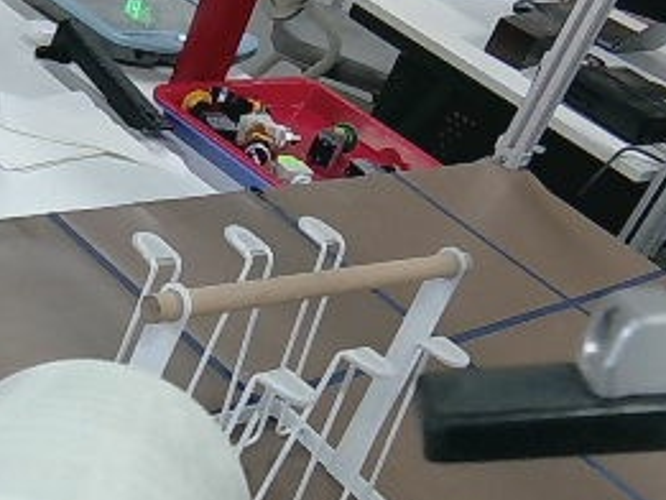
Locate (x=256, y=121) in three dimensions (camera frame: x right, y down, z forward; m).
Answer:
(-0.087, -0.145, 1.337)

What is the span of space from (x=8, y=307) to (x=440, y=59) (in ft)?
4.860

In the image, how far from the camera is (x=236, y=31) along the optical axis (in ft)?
4.607

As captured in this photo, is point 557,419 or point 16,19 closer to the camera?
point 557,419

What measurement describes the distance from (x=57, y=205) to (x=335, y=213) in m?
0.260

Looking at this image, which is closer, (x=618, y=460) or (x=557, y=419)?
(x=557, y=419)

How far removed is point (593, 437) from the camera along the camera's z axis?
0.175 metres

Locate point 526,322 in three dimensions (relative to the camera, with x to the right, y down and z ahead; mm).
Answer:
(173, 66, 1089)

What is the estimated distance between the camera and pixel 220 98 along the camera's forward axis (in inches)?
53.53

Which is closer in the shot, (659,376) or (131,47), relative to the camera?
(659,376)

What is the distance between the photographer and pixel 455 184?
1.319 meters

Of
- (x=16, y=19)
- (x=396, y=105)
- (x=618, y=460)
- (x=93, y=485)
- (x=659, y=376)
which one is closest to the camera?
(x=93, y=485)

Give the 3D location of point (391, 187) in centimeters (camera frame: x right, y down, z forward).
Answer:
(5.9, -6.4, 123.8)

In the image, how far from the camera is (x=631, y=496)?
0.901 meters

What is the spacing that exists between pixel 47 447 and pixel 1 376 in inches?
22.24

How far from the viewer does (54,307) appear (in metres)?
0.792

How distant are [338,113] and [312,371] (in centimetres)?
72.0

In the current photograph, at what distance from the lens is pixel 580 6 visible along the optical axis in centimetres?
132.9

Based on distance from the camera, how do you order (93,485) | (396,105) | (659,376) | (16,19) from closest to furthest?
(93,485) < (659,376) < (16,19) < (396,105)

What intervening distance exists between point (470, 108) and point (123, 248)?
130.8 centimetres

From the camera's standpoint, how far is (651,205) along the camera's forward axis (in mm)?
1919

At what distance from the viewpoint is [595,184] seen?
1991 millimetres

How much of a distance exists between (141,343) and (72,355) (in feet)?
0.804
